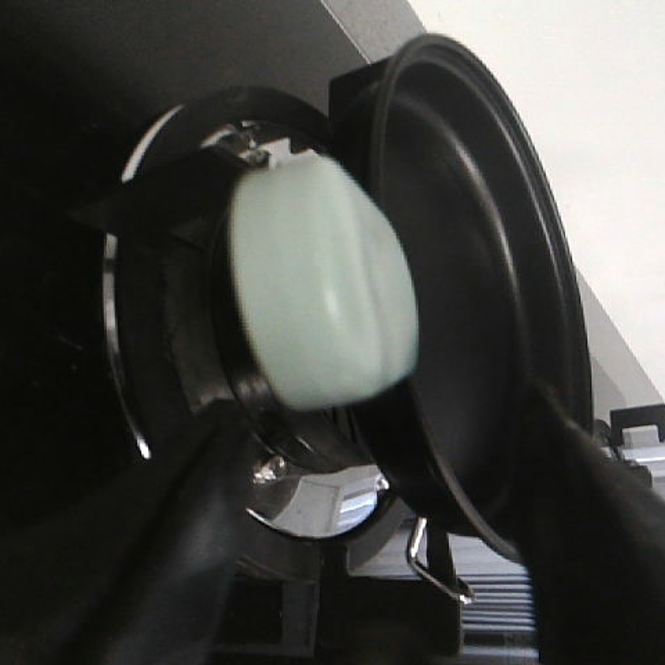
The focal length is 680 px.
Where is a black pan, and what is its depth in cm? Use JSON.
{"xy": [432, 137], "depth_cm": 25.9}
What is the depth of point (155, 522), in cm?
8.0
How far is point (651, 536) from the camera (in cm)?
7.7
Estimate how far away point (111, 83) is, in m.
0.209
